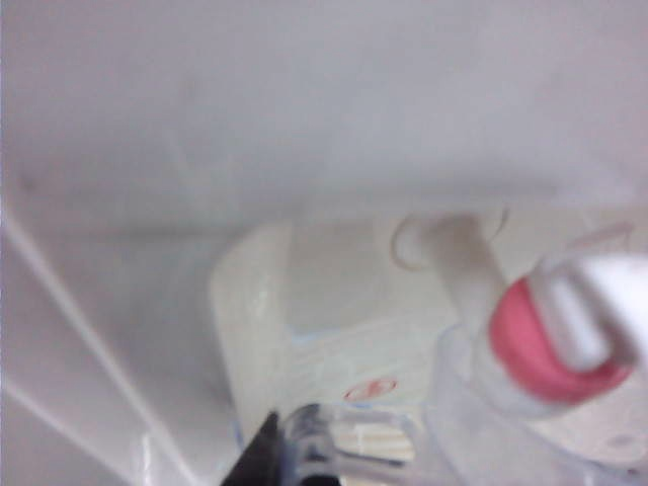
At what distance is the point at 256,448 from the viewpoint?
8.4 centimetres

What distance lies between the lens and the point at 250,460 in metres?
0.081
